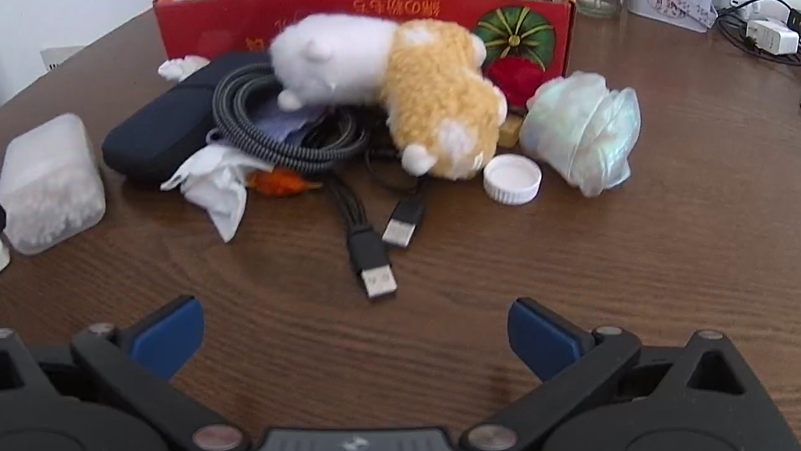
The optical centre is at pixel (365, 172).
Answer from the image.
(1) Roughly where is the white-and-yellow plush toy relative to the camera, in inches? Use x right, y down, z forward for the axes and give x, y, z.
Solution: [0.7, -2.4, 9.5]
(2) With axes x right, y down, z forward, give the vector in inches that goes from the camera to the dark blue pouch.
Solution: [-4.4, -1.5, 10.2]
